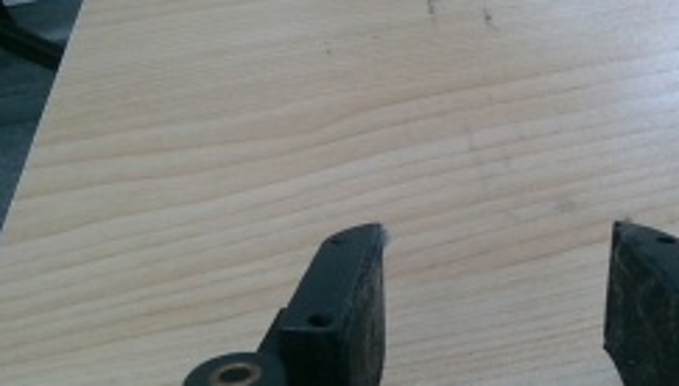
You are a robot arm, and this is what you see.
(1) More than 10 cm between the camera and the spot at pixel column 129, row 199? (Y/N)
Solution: Y.
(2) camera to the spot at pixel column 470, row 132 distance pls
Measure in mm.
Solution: About 195 mm.
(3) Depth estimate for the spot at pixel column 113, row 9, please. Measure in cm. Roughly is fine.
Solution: 29 cm or so.
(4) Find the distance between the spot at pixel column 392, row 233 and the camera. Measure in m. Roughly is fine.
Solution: Close to 0.17 m.
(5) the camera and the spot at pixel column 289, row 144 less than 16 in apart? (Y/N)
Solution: Y.
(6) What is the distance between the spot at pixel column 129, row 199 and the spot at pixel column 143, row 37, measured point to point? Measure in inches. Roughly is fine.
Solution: Just about 4 in.
